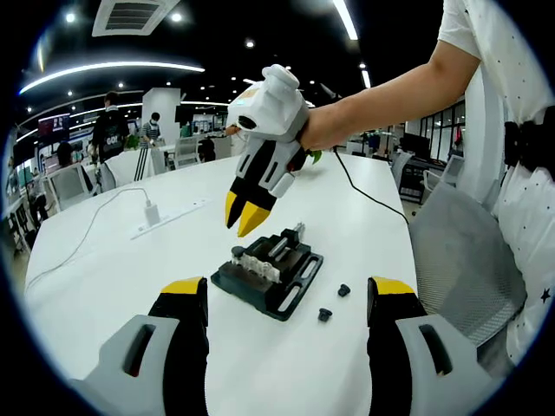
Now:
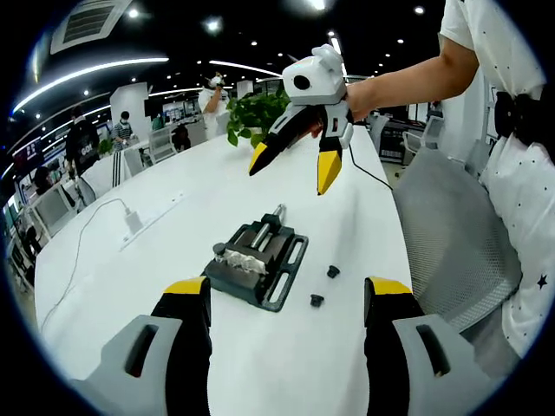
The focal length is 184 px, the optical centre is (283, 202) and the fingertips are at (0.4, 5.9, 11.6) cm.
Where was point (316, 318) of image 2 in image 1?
[322, 331]
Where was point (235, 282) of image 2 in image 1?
[247, 285]
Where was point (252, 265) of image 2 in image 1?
[267, 272]
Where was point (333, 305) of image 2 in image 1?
[340, 321]
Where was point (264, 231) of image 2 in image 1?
[282, 244]
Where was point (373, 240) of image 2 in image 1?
[384, 265]
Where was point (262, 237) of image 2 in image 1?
[279, 249]
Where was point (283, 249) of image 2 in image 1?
[298, 263]
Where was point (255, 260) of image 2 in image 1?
[271, 267]
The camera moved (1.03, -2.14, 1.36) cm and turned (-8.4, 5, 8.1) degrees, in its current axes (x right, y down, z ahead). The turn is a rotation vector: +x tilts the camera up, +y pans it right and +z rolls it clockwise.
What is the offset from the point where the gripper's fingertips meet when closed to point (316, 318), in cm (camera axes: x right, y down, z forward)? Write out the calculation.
Match in image 1: (322, 331)
Lens distortion: too large to triangulate
Depth by eye ≈ 19.9 cm
Right of the camera ≈ 4.1 cm
Down from the camera ≈ 15.0 cm
Offset = (right, down, depth) - fingertips = (4.1, 15.0, 19.9) - (0.4, 5.9, 11.6) = (3.7, 9.1, 8.3) cm
Between the fingers? no
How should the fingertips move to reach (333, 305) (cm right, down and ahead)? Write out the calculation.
Match in image 1: (340, 321)
Lens distortion: too large to triangulate
Depth by eye ≈ 21.4 cm
Right of the camera ≈ 6.7 cm
Down from the camera ≈ 14.0 cm
Offset = (right, down, depth) - fingertips = (6.7, 14.0, 21.4) - (0.4, 5.9, 11.6) = (6.3, 8.1, 9.8) cm
Between the fingers? no
